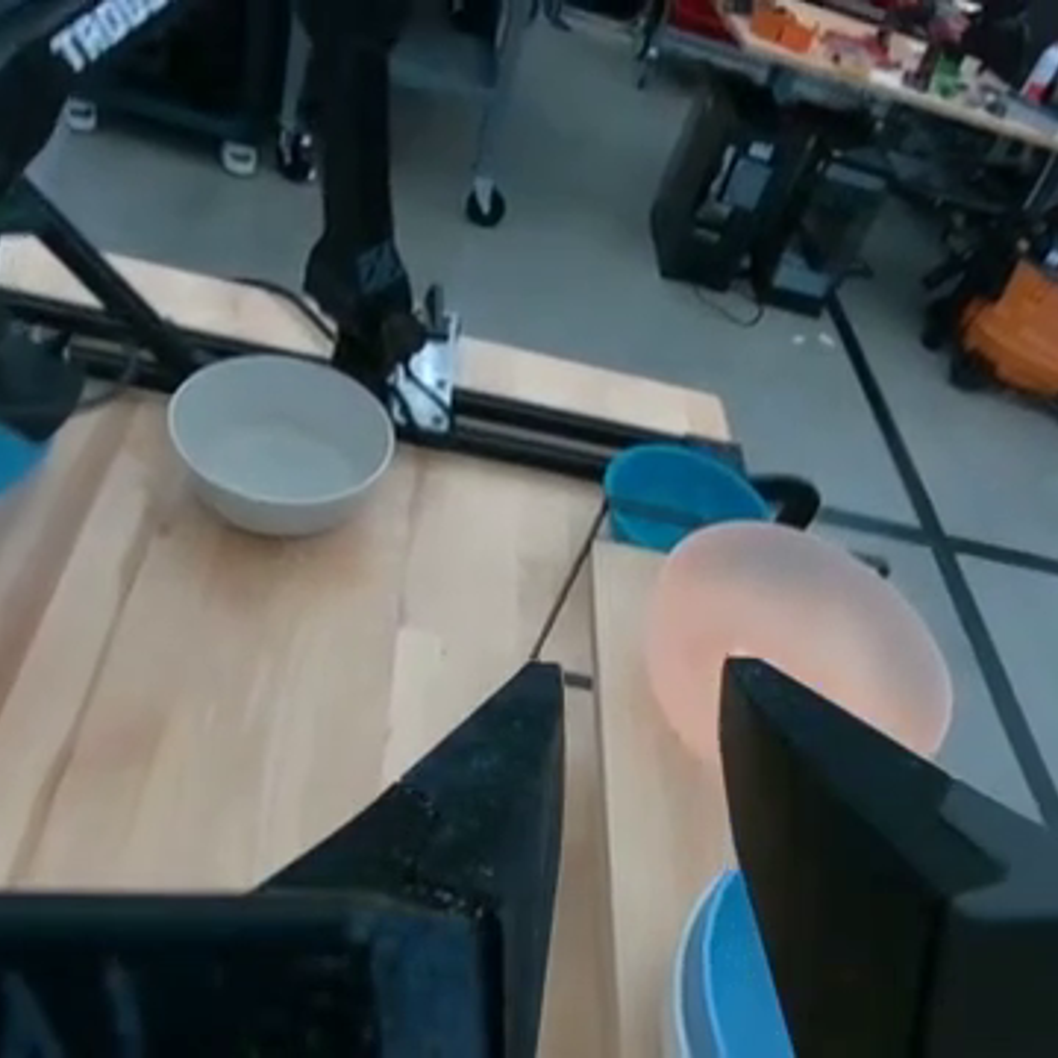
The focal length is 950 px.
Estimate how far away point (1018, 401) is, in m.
3.225
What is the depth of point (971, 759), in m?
1.990
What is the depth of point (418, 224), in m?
2.982
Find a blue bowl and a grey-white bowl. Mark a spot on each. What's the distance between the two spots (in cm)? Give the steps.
Blue bowl: at (680, 489), depth ~ 85.2 cm
Grey-white bowl: at (283, 436), depth ~ 80.2 cm
Offset across the image ~ 34.4 cm
Depth offset = 85.2 - 80.2 = 5.0 cm
Total distance = sqrt(offset across the image**2 + depth offset**2) = sqrt(34.4**2 + 5.0**2) = 34.8 cm
